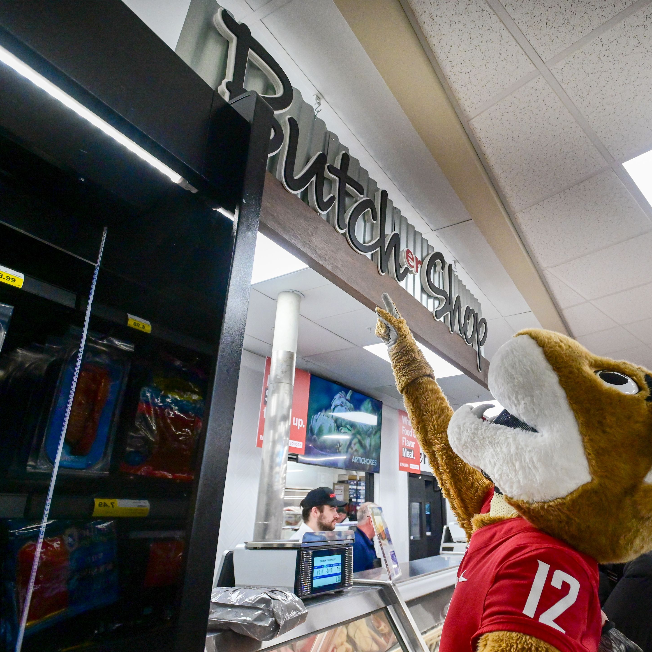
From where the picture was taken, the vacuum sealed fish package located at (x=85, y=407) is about 93 centimeters away.
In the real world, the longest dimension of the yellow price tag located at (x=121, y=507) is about 9 centimeters.
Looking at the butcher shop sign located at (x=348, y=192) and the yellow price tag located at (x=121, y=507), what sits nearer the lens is the yellow price tag.
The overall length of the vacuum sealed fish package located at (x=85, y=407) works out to 23 centimeters.
